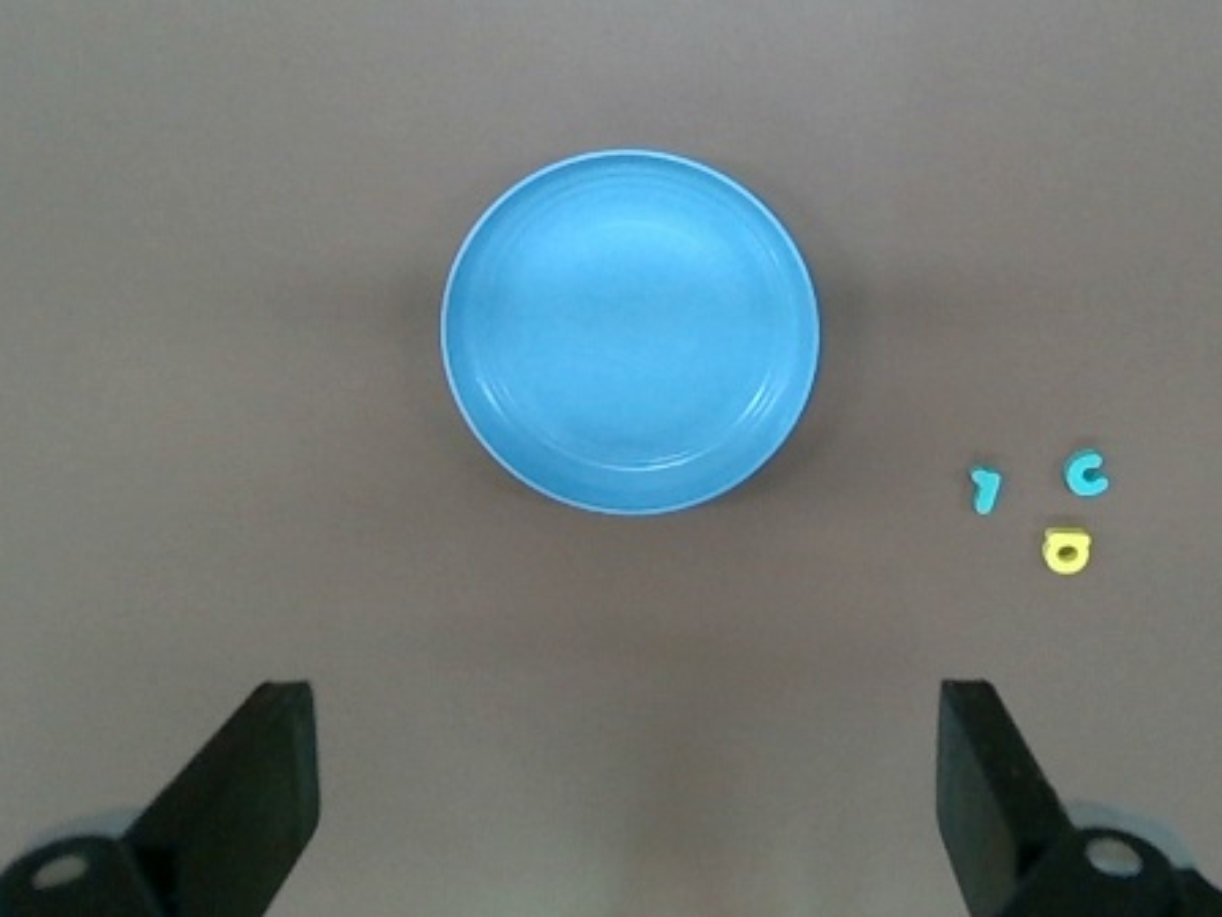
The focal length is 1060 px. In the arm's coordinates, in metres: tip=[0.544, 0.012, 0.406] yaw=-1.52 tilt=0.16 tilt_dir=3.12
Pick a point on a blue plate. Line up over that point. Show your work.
Blue plate: at (632, 333)
Going straight down, the gripper lands at: (685, 230)
Offset right in the image ≈ -0.030 m
Offset up in the image ≈ -0.056 m
Image right, in the arm's axes = (cos(yaw), sin(yaw)) = (cos(-1.52), sin(-1.52)) = (0.051, -0.999)
Image up, in the arm's axes = (-sin(yaw), cos(yaw)) = (0.999, 0.051)
Move = offset right × image right + offset up × image up = -0.030 × (0.051, -0.999) + (-0.056) × (0.999, 0.051) = (-0.057, 0.027) m
Goal = tip + move = (0.544, 0.012) + (-0.057, 0.027) = (0.487, 0.039) m
Distance to move = √((-0.057)² + 0.027²) = 0.063 m
Lined up already (within 0.02 m)? 0.063 ≥ 0.02, so no
